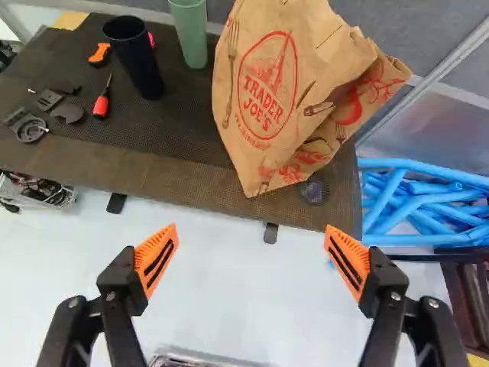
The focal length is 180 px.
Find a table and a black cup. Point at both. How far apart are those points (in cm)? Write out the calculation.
Table: pixel (176, 180), depth ≈ 44.3 cm
Black cup: pixel (135, 57), depth ≈ 39.7 cm
Offset across the image ≈ 28.1 cm
Depth offset = 44.3 - 39.7 = 4.6 cm
Total distance = √(offset across the image² + depth offset²) = √(28.1² + 4.6²) = 28.5 cm
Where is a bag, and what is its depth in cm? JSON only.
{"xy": [263, 107], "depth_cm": 36.4}
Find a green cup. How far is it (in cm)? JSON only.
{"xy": [189, 31], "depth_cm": 47.0}
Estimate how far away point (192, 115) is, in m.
0.514
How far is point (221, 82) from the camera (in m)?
0.427
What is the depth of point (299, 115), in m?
0.230
